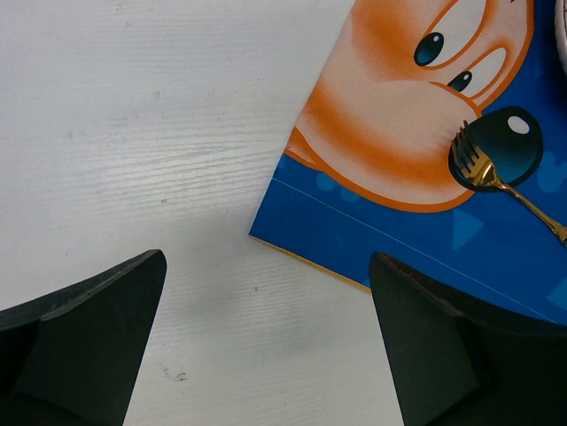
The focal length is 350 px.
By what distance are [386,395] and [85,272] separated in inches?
9.85

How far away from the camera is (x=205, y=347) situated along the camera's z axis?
10.06 inches

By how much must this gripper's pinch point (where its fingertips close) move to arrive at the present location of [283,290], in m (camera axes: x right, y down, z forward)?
(0.008, 0.037, 0.113)

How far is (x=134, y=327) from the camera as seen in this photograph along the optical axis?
0.390 ft

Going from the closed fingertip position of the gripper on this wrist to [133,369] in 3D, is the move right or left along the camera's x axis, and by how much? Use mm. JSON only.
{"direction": "left", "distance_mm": 46}

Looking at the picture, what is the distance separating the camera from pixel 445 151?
273 mm

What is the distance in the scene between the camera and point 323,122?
258mm

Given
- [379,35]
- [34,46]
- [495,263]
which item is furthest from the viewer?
[495,263]

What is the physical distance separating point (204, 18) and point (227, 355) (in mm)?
244

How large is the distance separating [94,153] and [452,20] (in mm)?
287

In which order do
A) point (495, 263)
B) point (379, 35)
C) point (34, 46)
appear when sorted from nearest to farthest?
point (34, 46)
point (379, 35)
point (495, 263)

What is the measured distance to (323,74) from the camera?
25.6 cm

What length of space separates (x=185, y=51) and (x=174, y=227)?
12.4 cm

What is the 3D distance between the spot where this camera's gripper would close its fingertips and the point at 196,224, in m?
0.115

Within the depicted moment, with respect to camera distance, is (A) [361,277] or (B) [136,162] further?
(A) [361,277]

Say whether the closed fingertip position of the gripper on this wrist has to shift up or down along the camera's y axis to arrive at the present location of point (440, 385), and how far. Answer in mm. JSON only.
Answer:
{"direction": "down", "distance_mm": 24}

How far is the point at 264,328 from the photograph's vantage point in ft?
0.858

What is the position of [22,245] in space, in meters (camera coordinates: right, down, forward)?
(-0.175, 0.018, 0.232)

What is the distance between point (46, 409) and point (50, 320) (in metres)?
0.020

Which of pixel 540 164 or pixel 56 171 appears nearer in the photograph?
pixel 56 171

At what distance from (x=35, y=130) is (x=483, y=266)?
1.153 feet

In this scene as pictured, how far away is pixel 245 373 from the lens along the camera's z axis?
0.858 ft

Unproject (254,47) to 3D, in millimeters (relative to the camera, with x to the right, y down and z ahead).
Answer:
(-18, -123, 249)

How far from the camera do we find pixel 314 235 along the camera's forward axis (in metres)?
0.262

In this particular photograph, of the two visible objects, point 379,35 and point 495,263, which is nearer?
point 379,35

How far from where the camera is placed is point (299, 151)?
0.257 m

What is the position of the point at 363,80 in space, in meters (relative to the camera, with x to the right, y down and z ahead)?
(0.063, -0.104, 0.261)
